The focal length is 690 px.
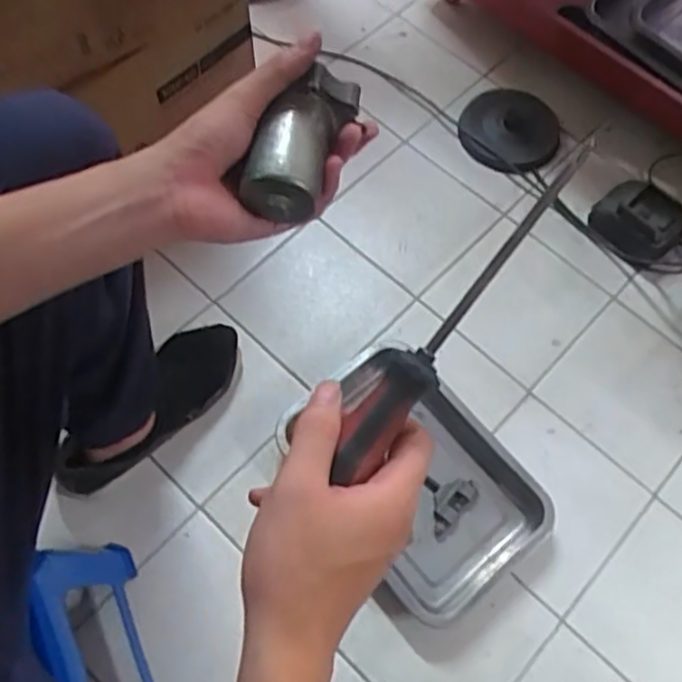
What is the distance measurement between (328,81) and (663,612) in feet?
2.328

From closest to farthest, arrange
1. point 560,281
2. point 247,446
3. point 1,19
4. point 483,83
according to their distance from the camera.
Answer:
point 1,19 < point 247,446 < point 560,281 < point 483,83

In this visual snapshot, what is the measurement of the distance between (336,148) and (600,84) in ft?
2.437

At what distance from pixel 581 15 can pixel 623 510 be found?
0.711 metres

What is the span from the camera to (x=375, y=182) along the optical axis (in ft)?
3.336

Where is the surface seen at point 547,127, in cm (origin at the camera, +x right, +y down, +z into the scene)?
(30.8, -31.9, 101.3)

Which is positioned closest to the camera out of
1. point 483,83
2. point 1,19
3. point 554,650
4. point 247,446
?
point 1,19

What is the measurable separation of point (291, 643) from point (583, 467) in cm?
65.5

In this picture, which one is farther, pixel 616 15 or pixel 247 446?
pixel 616 15

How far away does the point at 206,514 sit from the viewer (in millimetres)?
838

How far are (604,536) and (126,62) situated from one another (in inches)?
31.26

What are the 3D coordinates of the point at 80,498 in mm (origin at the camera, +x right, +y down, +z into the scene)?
(-303, 183, 815)

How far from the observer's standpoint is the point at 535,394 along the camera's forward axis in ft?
2.958

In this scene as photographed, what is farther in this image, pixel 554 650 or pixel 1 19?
pixel 554 650

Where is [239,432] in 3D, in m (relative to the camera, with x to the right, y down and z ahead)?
(-0.128, 0.116, 0.877)

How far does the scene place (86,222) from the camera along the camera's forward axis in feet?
1.314

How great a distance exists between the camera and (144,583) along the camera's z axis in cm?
79.0

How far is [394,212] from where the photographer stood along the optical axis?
1.002m

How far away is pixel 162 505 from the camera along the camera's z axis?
0.830 metres

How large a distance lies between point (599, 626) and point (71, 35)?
861mm

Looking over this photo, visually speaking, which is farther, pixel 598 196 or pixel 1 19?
pixel 598 196

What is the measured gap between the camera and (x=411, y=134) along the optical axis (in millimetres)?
1038

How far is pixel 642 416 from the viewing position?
0.887 m
